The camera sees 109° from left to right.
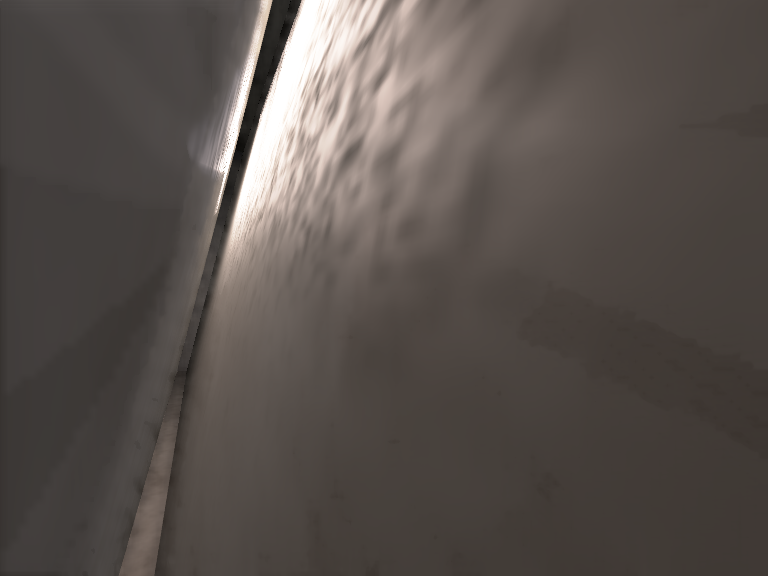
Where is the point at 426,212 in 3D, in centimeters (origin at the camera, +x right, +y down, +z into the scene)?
(2.1, -3.7, 13.4)

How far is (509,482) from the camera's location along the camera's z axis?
77 mm

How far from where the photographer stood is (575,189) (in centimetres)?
7.9

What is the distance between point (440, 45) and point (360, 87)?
124mm

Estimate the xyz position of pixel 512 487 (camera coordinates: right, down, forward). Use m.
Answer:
(0.036, 0.055, 0.076)

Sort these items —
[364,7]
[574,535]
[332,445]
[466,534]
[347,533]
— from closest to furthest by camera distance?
[574,535], [466,534], [347,533], [332,445], [364,7]

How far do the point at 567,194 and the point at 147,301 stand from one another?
17.0cm

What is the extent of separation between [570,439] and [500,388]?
0.068 ft

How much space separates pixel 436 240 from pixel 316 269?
15.1cm

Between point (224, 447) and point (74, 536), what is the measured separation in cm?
37.9

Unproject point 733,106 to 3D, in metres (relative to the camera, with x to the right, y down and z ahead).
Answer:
(0.073, -0.038, 0.057)

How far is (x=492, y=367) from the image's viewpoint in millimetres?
88

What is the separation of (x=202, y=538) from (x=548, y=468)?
0.566 metres

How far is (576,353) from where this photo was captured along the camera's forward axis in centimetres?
7.0

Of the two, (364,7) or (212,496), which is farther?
(212,496)

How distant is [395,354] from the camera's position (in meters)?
0.130

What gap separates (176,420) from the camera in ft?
6.894

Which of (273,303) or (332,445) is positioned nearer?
(332,445)

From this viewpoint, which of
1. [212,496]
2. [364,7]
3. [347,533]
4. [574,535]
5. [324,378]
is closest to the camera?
[574,535]

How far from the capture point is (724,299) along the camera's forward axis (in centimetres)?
5.2

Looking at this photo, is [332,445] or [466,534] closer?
[466,534]

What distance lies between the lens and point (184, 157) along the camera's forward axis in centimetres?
12.2

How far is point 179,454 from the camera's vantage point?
122.4 centimetres
